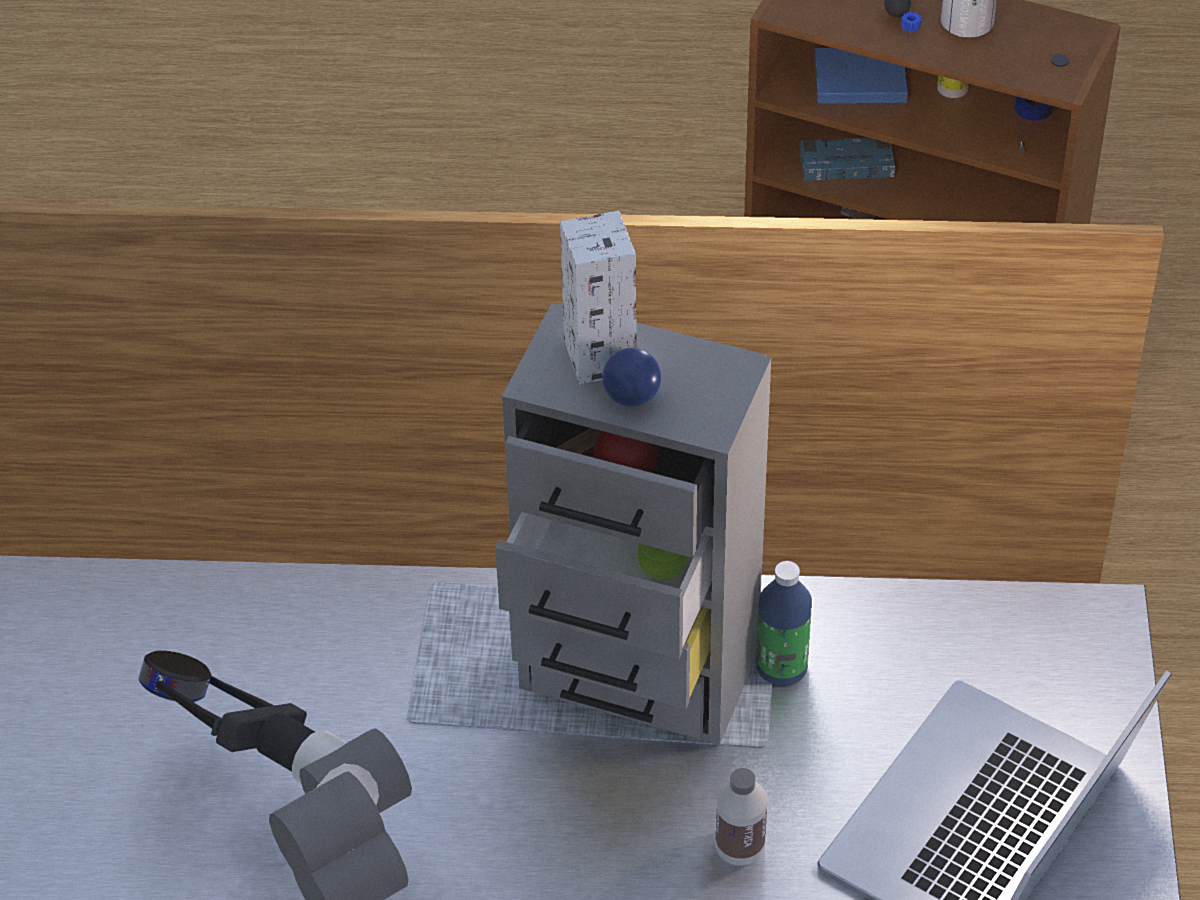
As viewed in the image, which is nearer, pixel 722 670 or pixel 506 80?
pixel 722 670

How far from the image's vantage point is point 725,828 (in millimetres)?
3326

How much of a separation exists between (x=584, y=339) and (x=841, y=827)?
72.8 centimetres

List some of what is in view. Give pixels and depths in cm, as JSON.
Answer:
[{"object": "laptop", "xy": [974, 804], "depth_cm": 341.1}]

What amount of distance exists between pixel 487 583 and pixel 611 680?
0.426 meters

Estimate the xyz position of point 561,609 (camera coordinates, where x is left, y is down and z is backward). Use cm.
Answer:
(4.5, 18.6, -323.9)

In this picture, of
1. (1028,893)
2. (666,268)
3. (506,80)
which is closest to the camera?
(1028,893)

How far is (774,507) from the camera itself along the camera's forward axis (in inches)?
160.31

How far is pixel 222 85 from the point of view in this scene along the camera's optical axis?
531.4 cm

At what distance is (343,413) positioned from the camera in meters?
3.965

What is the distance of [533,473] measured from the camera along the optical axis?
3.151m

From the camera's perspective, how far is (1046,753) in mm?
3463

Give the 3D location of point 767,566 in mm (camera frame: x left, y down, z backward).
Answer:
(-252, 175, -4172)

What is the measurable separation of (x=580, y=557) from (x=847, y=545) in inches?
34.89

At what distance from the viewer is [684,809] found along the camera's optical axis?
3428 mm

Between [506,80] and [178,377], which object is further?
[506,80]

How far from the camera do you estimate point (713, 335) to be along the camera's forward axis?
3814mm

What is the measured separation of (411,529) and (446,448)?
0.192m
